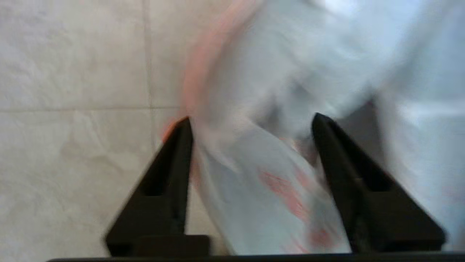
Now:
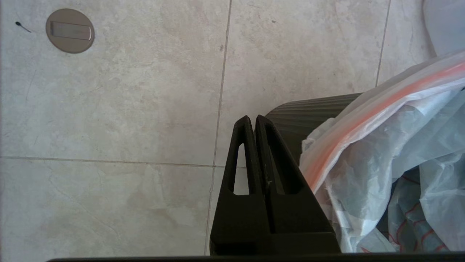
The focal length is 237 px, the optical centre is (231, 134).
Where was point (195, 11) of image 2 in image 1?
out of view
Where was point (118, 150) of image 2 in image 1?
[35, 97]
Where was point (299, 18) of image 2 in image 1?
out of view
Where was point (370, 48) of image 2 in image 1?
out of view
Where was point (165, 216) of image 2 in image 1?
[107, 163]
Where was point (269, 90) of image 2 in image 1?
[205, 16]
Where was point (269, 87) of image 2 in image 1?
[203, 11]
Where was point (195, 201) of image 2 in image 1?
[138, 145]
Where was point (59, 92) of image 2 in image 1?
out of view
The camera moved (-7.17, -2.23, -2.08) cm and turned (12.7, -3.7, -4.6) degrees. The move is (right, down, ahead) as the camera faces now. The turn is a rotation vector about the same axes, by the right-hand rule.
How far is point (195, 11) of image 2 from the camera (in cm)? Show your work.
Match in image 1: out of view, so can't triangulate
Estimated depth ≈ 37.2 cm
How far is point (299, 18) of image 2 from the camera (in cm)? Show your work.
Match in image 1: out of view, so can't triangulate
Estimated depth ≈ 41.4 cm
